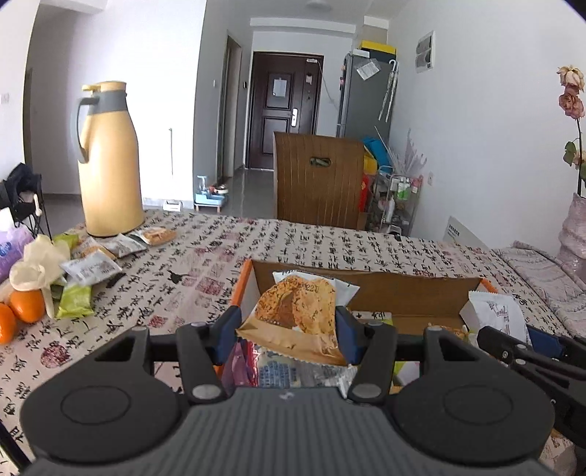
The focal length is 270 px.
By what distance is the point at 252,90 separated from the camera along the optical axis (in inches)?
159.96

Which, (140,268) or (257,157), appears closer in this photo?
(140,268)

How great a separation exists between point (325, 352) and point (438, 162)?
1853 mm

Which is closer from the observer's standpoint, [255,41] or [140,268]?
[140,268]

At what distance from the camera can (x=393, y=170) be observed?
2.274 metres

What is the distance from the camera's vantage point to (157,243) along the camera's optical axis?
18.18 inches

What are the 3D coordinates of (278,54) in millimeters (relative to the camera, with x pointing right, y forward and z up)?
(-151, 3742, 3172)

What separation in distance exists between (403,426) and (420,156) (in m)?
2.213

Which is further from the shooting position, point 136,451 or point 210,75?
point 210,75

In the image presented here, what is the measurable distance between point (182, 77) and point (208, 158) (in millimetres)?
1025

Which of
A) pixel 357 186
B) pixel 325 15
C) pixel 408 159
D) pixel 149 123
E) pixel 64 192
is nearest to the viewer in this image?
pixel 357 186

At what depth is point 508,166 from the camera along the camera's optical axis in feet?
2.848

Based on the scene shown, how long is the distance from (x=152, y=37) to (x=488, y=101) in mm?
2895

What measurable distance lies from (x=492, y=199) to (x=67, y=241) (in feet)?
4.899

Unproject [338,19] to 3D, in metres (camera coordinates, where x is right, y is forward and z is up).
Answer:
(0.761, 3.001, 3.367)

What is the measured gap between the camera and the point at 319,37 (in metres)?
3.521

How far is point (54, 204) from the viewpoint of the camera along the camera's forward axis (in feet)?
8.329

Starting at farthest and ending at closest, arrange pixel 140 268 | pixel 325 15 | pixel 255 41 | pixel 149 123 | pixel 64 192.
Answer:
pixel 255 41
pixel 325 15
pixel 64 192
pixel 149 123
pixel 140 268

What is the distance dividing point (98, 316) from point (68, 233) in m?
0.319

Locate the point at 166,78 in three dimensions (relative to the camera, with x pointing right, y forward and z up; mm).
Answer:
(-1190, 2117, 1631)

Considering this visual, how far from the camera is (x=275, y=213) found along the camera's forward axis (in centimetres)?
109.1

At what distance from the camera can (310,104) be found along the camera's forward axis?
13.570ft

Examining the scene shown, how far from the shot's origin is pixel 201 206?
2.704 meters
